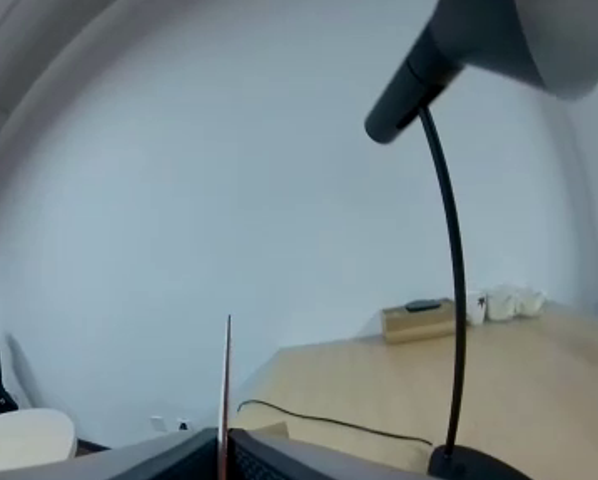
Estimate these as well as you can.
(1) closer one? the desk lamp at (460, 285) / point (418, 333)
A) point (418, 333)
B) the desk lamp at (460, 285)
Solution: B
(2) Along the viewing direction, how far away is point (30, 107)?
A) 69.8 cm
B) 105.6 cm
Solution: B
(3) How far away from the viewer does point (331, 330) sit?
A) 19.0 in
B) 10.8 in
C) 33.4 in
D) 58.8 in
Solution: C
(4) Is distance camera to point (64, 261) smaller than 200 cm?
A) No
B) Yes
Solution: B
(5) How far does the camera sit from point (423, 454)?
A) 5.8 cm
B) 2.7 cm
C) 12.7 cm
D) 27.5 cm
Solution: D
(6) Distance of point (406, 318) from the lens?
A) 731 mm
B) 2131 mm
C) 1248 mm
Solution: A
